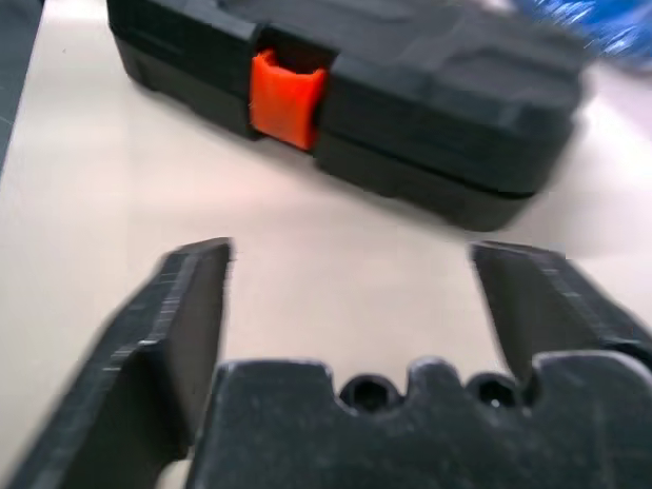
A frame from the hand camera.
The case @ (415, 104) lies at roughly 16 centimeters from the camera.
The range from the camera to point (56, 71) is 23 centimeters.
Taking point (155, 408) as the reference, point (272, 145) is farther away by 15 centimeters.
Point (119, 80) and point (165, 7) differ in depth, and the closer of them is point (165, 7).
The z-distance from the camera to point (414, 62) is 17 centimeters.
